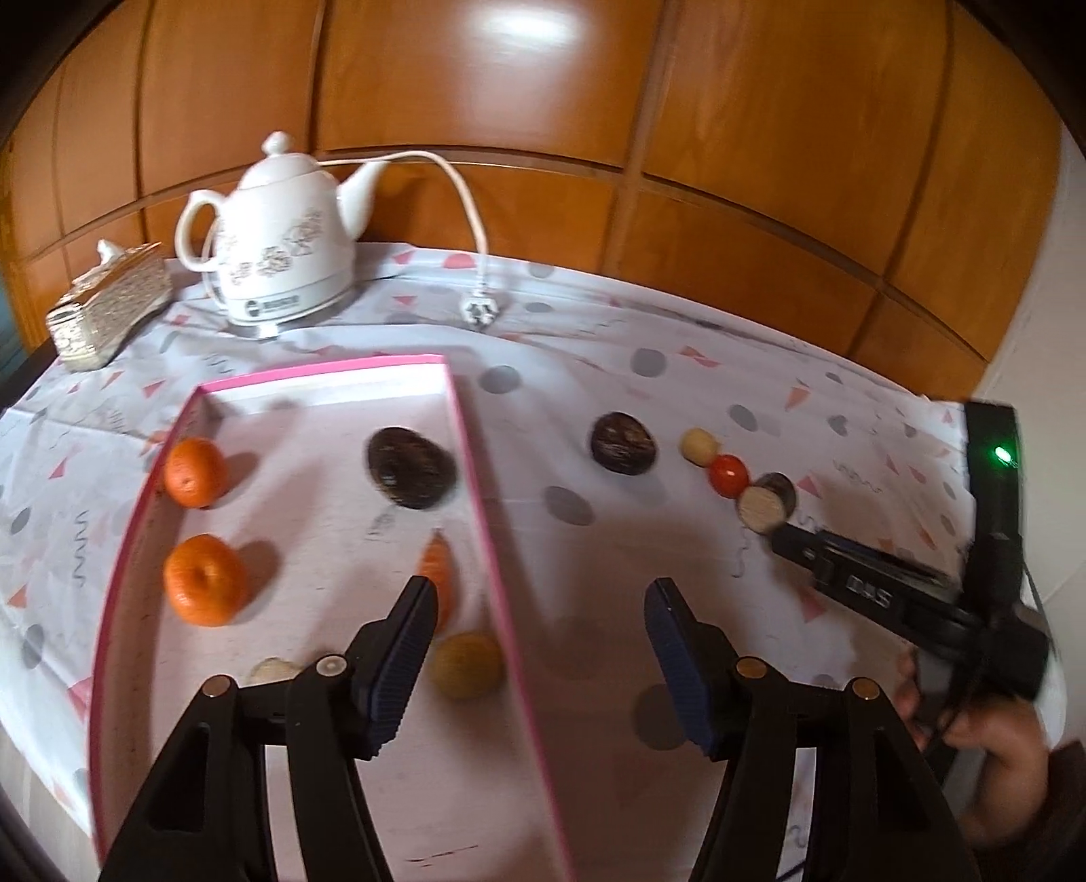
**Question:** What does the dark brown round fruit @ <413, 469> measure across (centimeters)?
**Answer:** 5 cm

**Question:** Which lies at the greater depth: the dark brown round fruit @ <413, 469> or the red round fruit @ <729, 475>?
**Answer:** the red round fruit

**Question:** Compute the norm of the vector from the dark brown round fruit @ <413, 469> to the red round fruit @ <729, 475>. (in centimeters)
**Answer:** 20 cm

